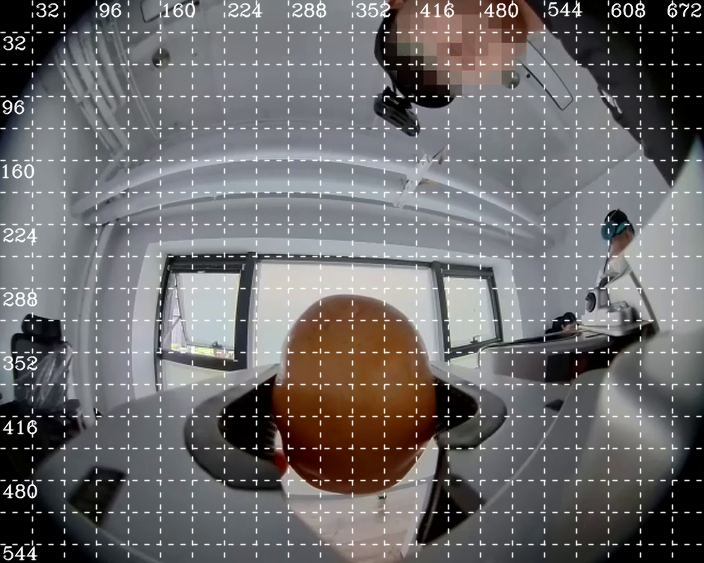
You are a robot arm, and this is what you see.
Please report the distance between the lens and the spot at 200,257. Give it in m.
1.132
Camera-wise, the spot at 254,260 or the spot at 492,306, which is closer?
spot at 254,260
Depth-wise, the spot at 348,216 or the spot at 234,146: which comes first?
spot at 234,146
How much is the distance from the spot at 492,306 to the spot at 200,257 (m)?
2.961
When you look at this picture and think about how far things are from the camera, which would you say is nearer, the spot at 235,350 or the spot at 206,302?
spot at 235,350
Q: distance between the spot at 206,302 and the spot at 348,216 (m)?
1.433
